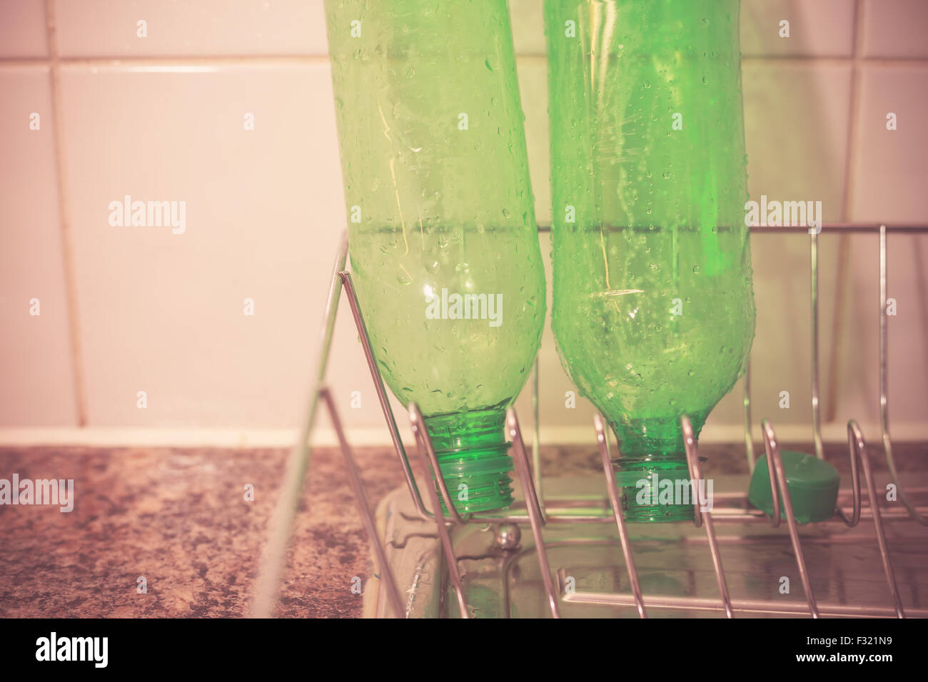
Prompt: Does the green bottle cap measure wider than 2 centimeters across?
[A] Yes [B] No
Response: [A] Yes

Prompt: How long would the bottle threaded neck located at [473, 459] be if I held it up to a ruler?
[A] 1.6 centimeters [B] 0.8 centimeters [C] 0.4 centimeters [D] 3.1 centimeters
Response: [D] 3.1 centimeters

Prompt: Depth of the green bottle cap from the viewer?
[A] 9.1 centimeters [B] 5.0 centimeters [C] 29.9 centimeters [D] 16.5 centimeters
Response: [C] 29.9 centimeters

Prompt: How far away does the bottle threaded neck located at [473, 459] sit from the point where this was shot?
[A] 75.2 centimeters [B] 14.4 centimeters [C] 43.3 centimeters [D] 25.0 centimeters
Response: [D] 25.0 centimeters

